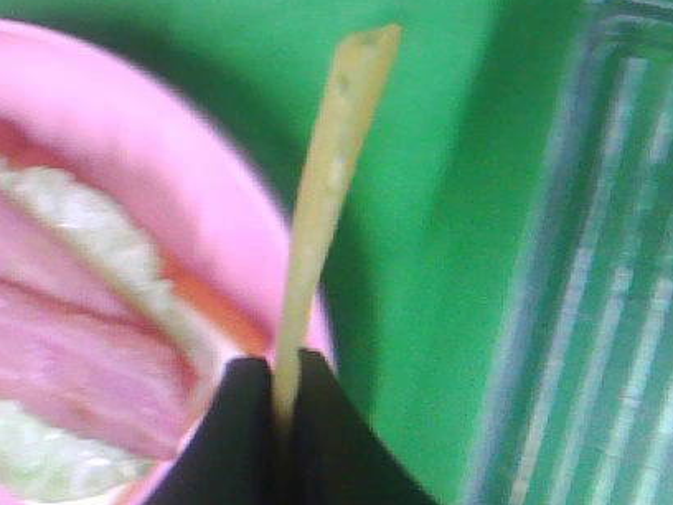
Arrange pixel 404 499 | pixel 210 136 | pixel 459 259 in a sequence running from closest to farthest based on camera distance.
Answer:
pixel 404 499 → pixel 210 136 → pixel 459 259

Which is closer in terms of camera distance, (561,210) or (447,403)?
(561,210)

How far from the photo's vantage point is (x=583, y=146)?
241mm

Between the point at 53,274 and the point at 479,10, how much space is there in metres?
0.149

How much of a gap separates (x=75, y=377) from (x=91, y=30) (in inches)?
4.41

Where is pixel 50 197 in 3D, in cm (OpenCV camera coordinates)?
(-8.7, -1.7, 24.5)

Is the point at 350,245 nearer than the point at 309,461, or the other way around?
the point at 309,461

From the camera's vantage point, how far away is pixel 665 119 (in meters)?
0.236

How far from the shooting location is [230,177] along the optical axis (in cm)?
25.1

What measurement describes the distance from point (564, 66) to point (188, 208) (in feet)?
0.398

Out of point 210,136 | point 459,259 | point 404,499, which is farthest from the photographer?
point 459,259

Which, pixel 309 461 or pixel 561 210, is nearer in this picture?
pixel 309 461

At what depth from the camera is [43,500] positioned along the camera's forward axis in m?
0.277

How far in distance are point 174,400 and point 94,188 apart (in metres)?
0.068

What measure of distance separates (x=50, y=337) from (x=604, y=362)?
0.547ft

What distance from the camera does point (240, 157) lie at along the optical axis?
230 millimetres

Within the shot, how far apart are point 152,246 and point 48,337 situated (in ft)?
0.143

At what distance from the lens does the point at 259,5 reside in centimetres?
24.9

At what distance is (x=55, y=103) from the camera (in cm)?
26.3

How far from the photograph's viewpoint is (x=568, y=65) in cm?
23.7

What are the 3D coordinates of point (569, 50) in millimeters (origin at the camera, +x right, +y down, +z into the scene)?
(65, -57, 236)

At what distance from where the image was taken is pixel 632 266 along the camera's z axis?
0.247 metres

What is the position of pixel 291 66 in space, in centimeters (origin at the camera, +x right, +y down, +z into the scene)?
(-1.4, -5.7, 25.2)
